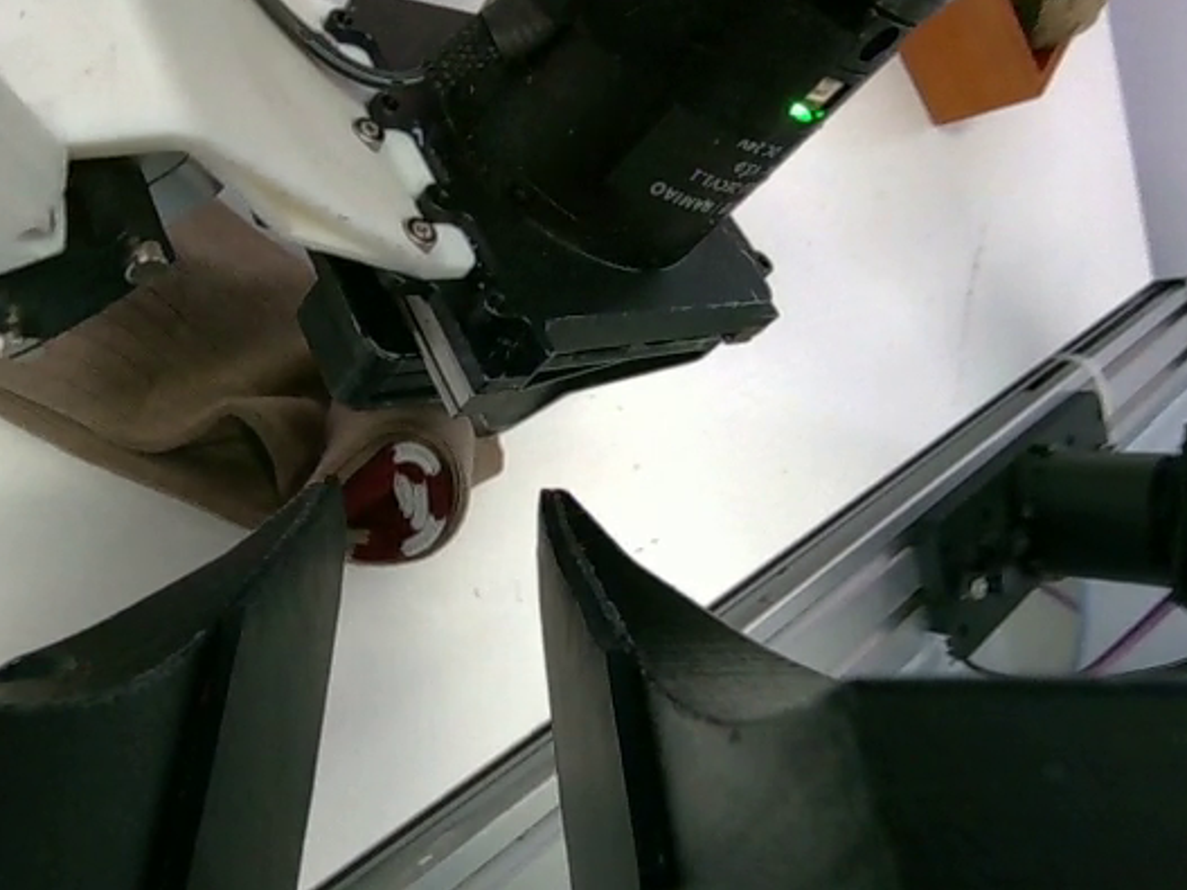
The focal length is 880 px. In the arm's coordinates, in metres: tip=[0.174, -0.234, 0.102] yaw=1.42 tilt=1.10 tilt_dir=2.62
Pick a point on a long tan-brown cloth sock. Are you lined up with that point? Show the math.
Long tan-brown cloth sock: pixel (190, 393)
Spot straight below the gripper: (366, 501)
Gap right in the picture ≈ -0.021 m
Gap up in the picture ≈ 0.023 m
Picture right, in the arm's axes = (cos(yaw), sin(yaw)) = (cos(1.42), sin(1.42)) = (0.150, 0.989)
Picture up, in the arm's axes = (-sin(yaw), cos(yaw)) = (-0.989, 0.150)
Move = gap right × picture right + gap up × picture up = -0.021 × (0.150, 0.989) + 0.023 × (-0.989, 0.150) = (-0.026, -0.017) m
New position = tip + move = (0.174, -0.234) + (-0.026, -0.017) = (0.148, -0.251) m
Distance to move = √((-0.026)² + (-0.017)²) = 0.031 m
Lined up (within 0.02 m)? 0.031 ≥ 0.02, so no
